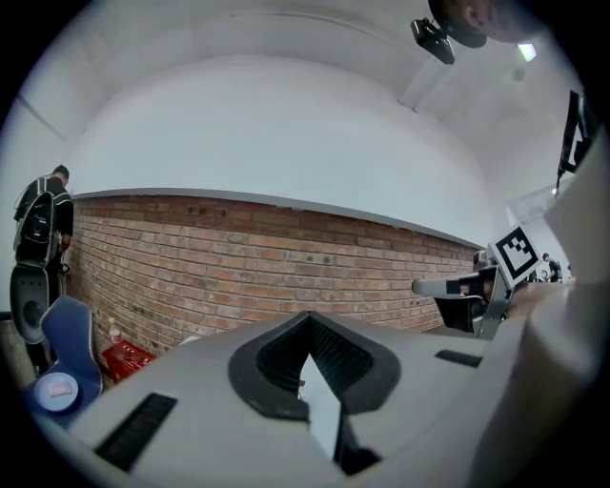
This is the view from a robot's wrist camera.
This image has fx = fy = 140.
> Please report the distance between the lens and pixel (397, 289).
742 millimeters
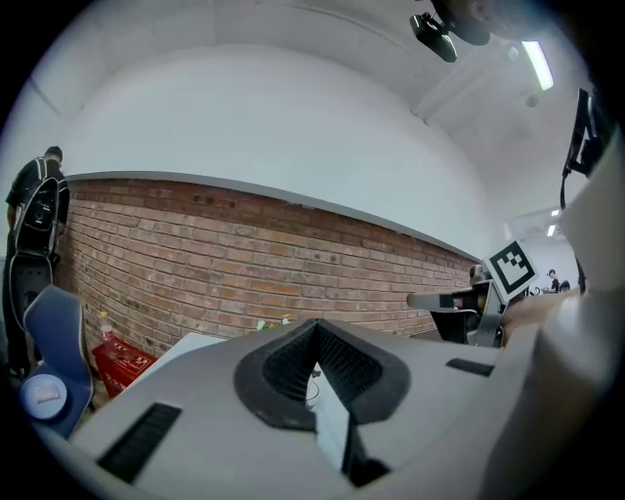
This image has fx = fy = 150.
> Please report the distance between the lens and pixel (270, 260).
652 millimeters
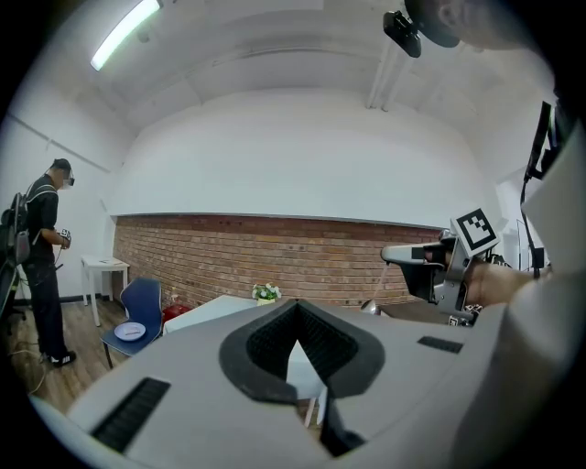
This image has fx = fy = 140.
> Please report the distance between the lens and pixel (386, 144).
1007 millimeters
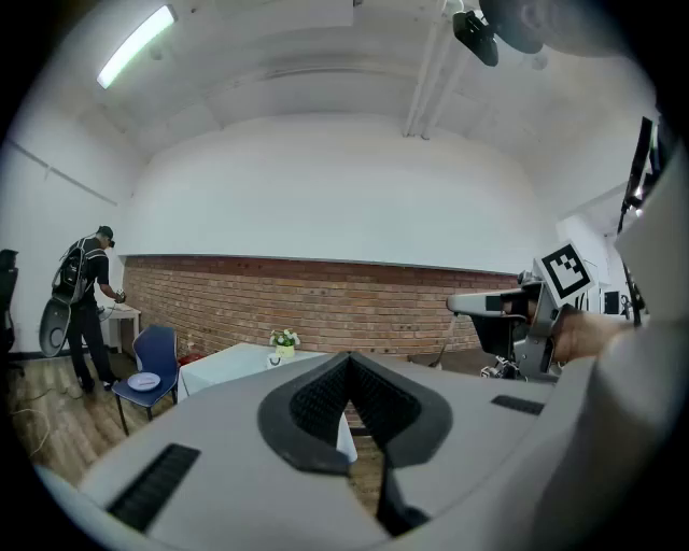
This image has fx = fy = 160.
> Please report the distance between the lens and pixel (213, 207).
1126 millimeters
